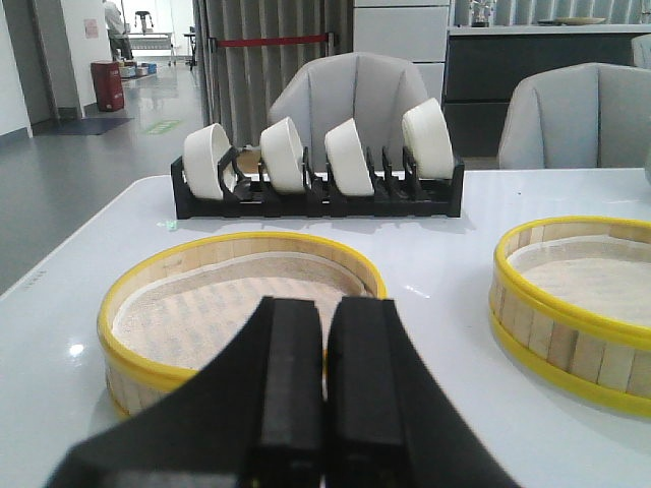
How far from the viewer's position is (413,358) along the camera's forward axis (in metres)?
0.093

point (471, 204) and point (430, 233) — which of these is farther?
point (471, 204)

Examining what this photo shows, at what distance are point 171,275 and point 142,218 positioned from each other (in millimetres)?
282

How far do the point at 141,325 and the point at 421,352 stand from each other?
0.762ft

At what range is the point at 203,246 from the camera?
0.480 meters

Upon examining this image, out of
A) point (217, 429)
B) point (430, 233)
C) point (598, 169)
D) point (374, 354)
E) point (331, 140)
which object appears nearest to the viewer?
point (217, 429)

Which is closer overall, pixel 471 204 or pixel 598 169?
pixel 471 204

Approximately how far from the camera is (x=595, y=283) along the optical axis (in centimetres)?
46.3

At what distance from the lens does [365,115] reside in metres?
1.533

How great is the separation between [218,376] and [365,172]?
0.612 meters

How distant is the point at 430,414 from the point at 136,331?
0.369 meters

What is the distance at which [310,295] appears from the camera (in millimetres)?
454

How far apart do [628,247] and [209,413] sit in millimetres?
545

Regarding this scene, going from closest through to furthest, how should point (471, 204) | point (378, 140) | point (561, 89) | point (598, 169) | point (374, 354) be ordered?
point (374, 354) → point (471, 204) → point (598, 169) → point (561, 89) → point (378, 140)

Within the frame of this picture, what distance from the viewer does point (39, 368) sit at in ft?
1.338

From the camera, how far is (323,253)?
0.477m

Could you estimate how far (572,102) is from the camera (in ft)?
3.464

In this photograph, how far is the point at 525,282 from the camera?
0.389 meters

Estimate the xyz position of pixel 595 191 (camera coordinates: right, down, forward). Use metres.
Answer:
(0.423, -0.047, 0.791)

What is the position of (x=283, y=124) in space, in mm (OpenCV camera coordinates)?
(-63, -140, 721)

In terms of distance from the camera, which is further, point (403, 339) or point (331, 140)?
point (331, 140)

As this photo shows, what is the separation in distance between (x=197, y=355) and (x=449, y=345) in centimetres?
20.9

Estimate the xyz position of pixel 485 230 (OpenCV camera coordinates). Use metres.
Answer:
(0.209, 0.011, 0.657)
